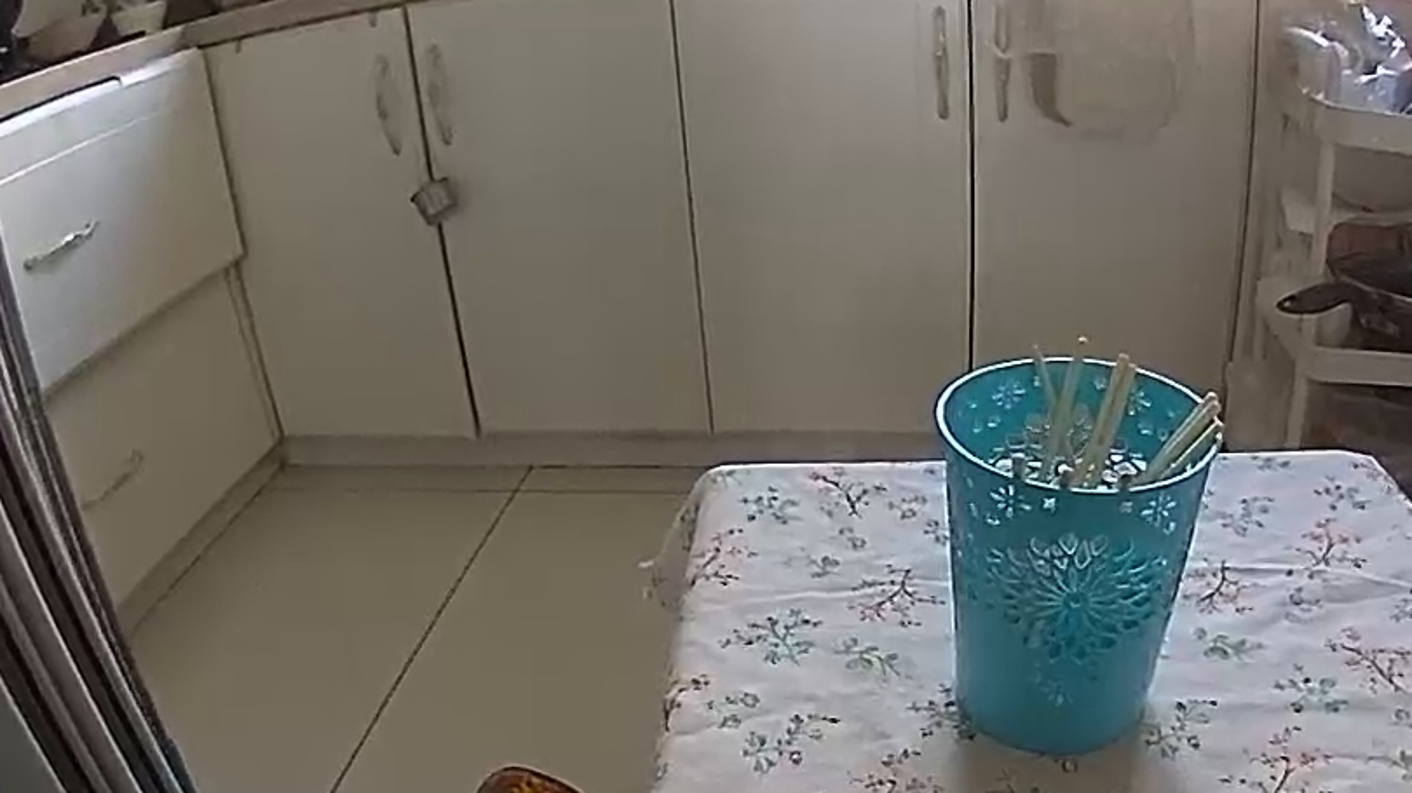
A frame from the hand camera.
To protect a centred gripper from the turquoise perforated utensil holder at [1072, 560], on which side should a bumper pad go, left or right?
right
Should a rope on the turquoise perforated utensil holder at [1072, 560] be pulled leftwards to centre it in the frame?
yes
